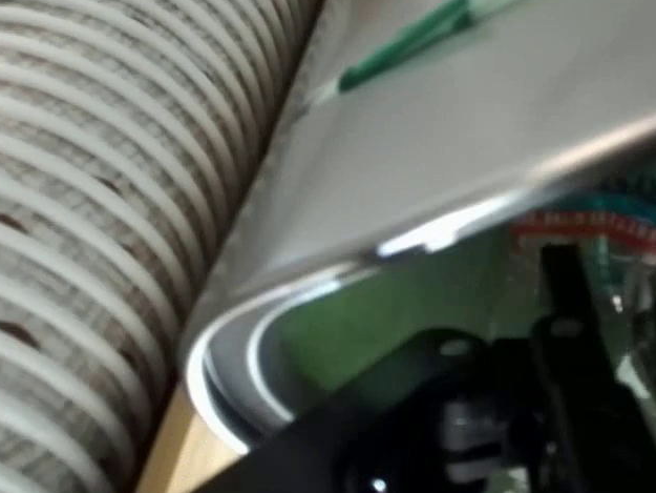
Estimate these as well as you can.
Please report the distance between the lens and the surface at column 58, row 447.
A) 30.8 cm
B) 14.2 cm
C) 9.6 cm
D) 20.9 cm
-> B
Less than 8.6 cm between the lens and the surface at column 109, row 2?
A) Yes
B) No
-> B
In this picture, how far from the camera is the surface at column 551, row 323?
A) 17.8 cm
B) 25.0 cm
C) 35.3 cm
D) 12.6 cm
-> D
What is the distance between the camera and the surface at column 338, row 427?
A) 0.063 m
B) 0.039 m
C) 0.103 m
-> C
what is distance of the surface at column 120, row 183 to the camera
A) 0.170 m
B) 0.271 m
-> A
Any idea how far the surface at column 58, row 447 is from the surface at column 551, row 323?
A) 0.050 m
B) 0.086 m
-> B
